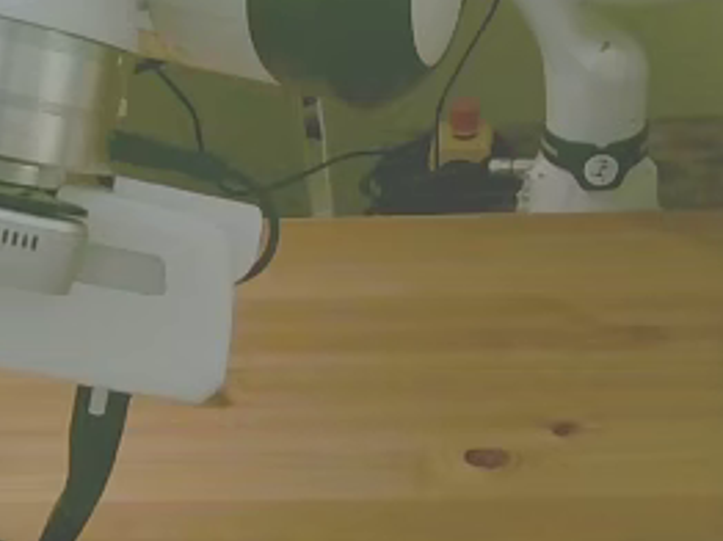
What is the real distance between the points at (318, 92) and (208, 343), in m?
0.110
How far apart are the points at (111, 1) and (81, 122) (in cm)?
4.4
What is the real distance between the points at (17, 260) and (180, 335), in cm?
6.4
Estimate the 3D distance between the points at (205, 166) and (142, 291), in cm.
5.3
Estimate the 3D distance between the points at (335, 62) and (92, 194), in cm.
10.3
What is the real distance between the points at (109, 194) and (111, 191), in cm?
0.1
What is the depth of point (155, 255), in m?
0.399
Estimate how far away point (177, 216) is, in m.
0.396
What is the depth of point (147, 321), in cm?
40.0
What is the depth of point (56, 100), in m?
0.365
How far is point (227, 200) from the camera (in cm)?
41.3
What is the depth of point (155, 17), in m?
0.435
